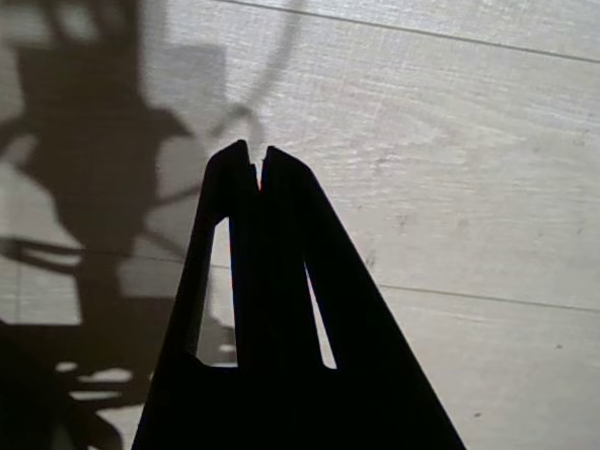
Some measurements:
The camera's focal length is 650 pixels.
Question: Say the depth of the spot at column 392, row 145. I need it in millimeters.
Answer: 443 millimeters from the camera.

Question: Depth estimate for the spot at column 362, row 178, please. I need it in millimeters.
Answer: I'd estimate 455 millimeters.

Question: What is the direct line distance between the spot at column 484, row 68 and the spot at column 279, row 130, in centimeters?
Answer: I'd say 13.3 centimeters.

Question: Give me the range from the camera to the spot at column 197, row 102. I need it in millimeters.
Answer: 406 millimeters, roughly.

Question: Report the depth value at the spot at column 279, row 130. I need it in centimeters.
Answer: 42.5 centimeters or so.

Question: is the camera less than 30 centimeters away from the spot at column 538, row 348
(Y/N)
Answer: N.

